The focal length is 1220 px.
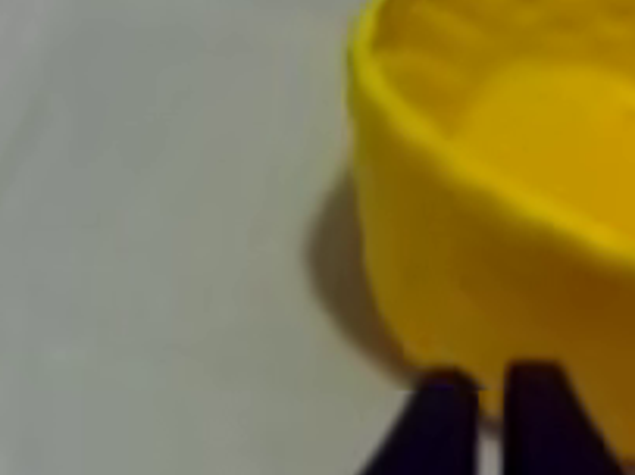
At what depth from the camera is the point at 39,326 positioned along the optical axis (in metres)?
0.37

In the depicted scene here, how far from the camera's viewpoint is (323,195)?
16.87 inches

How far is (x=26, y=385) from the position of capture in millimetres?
356

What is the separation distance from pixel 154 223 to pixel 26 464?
100mm

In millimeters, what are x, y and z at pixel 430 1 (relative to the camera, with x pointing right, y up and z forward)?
(37, 78, 396)

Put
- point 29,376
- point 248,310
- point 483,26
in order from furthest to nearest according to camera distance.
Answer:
point 483,26, point 248,310, point 29,376

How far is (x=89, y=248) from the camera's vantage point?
393 millimetres

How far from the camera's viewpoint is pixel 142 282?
38.8cm

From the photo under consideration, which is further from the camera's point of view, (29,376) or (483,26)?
(483,26)

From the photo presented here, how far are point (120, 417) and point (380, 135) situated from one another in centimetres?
11.6

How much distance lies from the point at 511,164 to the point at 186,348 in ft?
0.48

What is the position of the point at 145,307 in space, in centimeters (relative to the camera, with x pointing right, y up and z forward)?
(-5.5, -2.2, 38.3)

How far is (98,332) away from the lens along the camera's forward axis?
373mm

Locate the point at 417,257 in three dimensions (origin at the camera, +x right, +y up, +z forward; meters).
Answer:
(0.028, -0.006, 0.339)

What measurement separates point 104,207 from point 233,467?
0.340 feet

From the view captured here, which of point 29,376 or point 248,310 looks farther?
point 248,310

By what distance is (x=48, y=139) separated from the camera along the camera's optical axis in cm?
41.9

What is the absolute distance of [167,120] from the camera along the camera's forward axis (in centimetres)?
43.7

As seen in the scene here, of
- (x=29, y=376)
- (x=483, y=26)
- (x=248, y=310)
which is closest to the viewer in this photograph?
(x=29, y=376)

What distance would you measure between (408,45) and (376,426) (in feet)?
0.40

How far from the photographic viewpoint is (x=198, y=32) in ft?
1.54

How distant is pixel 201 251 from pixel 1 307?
2.77 inches
